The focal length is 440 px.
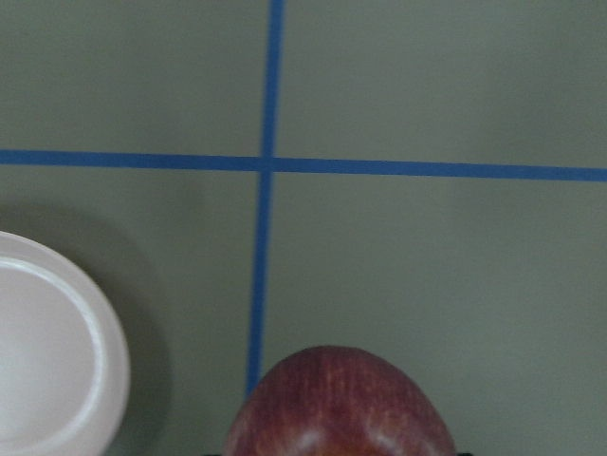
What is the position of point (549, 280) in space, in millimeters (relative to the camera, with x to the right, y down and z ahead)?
(191, 39, 341)

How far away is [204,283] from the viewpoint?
0.32 m

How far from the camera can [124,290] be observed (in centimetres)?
31.0

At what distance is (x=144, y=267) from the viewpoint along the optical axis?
310 mm

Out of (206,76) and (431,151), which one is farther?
(431,151)

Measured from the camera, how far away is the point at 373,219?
324 mm

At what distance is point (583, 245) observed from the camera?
341mm

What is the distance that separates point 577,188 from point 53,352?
0.40 metres

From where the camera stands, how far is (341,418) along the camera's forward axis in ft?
0.52

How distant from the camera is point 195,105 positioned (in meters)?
0.30

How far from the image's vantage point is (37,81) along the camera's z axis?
293mm

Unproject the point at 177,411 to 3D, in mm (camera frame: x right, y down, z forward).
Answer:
(-92, 133, 321)

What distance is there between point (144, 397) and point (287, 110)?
230 mm

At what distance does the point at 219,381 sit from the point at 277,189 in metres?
0.15

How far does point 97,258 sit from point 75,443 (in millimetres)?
133

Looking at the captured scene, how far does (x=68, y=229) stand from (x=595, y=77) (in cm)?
39.8

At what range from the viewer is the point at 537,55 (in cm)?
32.2

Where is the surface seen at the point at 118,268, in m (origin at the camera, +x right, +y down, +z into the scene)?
(-0.130, 0.027, 0.308)

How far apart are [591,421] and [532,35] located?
1.011 feet

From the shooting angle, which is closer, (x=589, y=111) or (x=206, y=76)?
(x=206, y=76)
